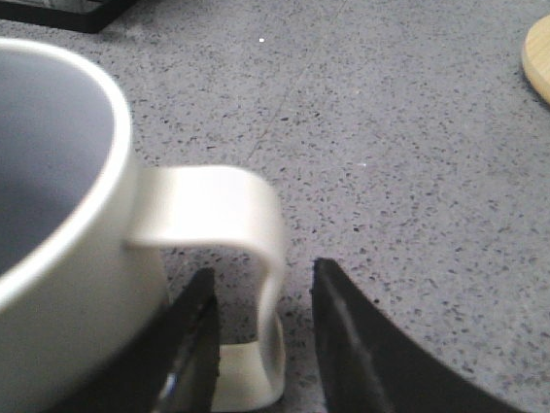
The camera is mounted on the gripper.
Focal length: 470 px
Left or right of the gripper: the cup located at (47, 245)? left
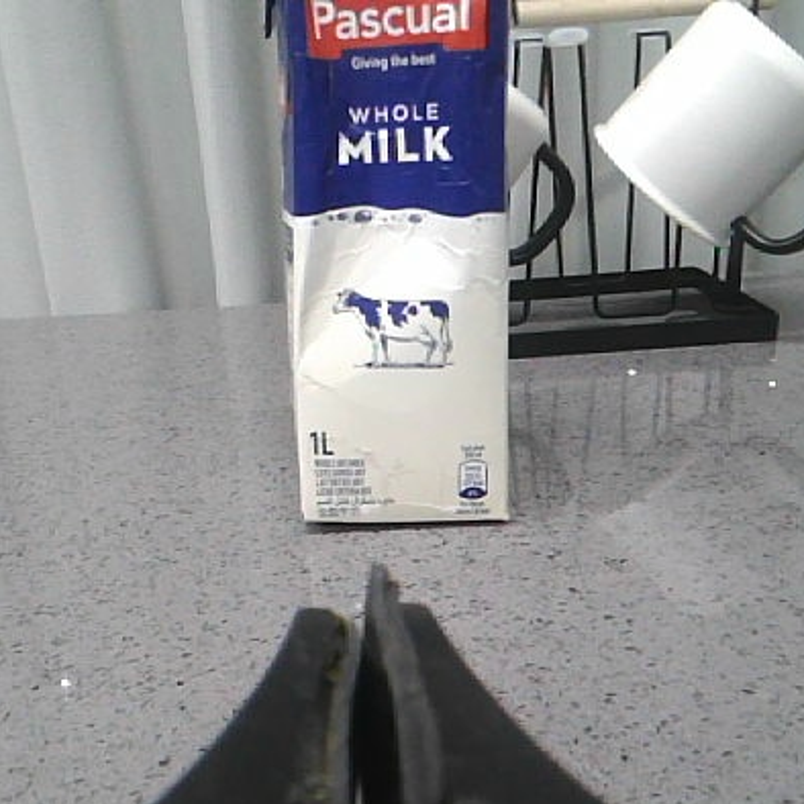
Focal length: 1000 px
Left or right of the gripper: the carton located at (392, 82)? right
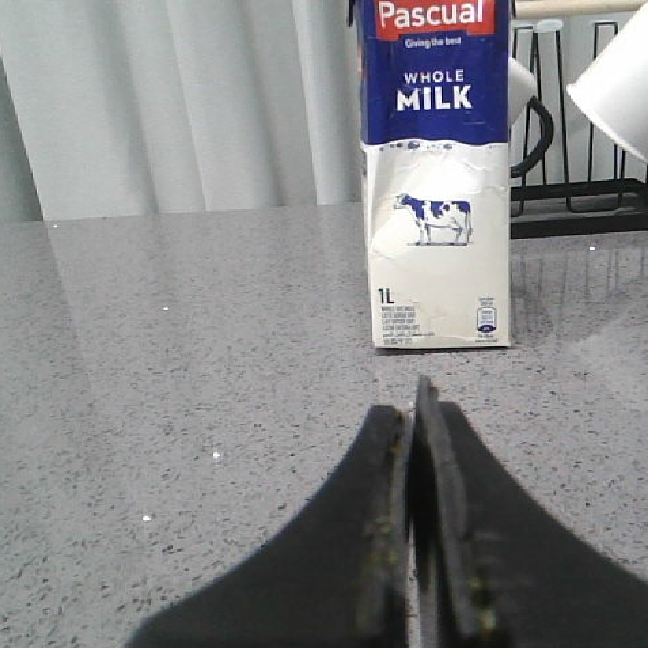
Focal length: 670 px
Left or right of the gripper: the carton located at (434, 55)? right
